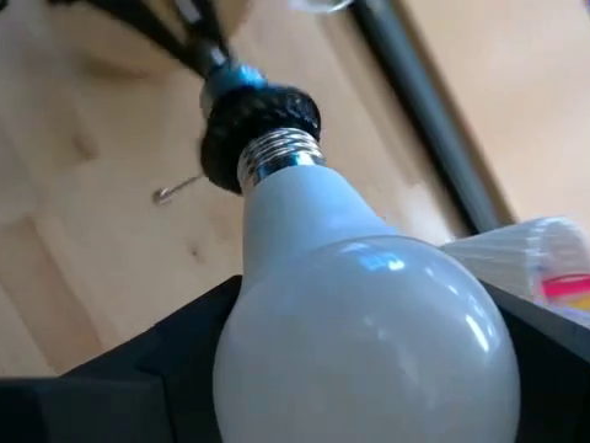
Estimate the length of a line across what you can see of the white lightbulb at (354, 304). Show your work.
True size ~ 4.7 cm
Edge pixels: (236, 304), (493, 304)
Size in the image = 493 - 236 = 257 px
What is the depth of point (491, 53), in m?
0.648
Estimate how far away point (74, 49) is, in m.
0.291
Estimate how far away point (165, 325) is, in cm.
7.6
